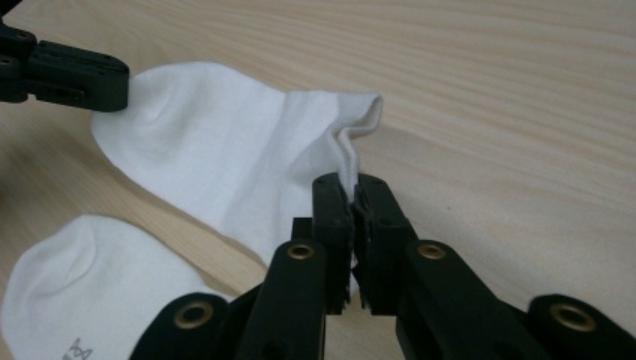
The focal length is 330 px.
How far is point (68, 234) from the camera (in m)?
0.185
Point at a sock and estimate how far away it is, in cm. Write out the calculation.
Location: (225, 144)
Opposite edges: (215, 229), (243, 75)
Span in the image = √((243 − 215)² + (229 − 75)²) = 157 px
Actual span ≈ 8.7 cm
Depth = focal length × actual span / span in the image = 330 × 8.7 / 157 = 18.3 cm
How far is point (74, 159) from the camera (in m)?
0.220
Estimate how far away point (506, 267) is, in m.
0.130
